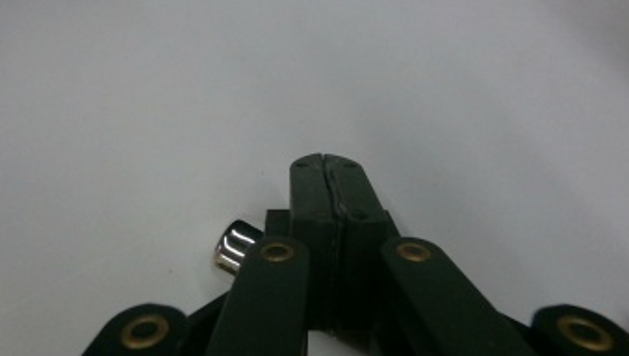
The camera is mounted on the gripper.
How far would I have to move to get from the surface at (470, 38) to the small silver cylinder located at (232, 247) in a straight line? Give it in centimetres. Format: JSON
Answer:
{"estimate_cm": 11.6}
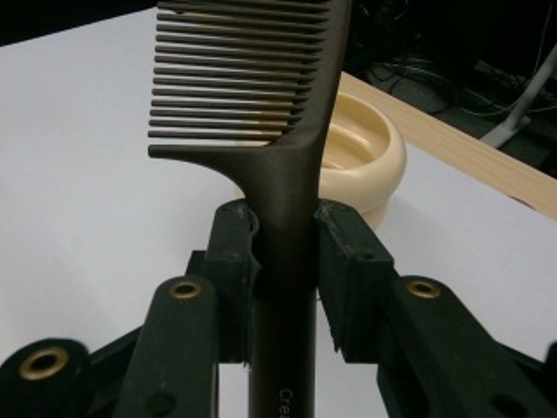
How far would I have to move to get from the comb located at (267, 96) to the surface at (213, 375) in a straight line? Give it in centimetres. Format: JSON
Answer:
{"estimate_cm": 6.9}
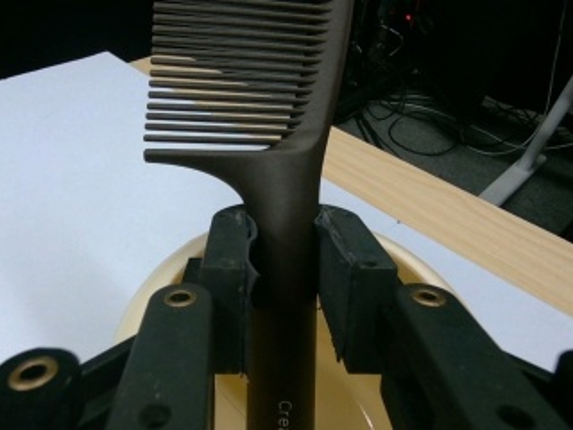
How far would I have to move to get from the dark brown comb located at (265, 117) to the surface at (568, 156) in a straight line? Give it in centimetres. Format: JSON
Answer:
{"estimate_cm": 187.0}
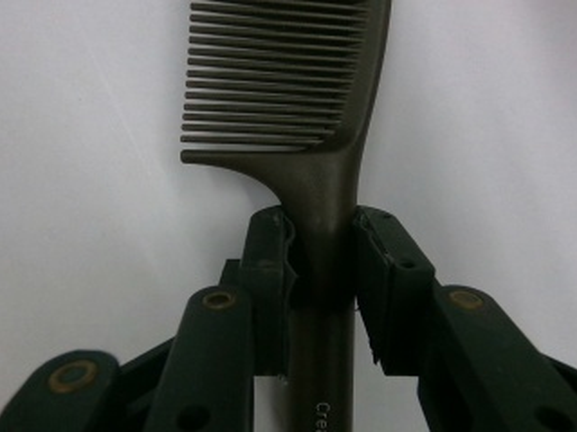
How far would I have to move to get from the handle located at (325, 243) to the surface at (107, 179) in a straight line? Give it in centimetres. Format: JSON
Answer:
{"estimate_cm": 6.0}
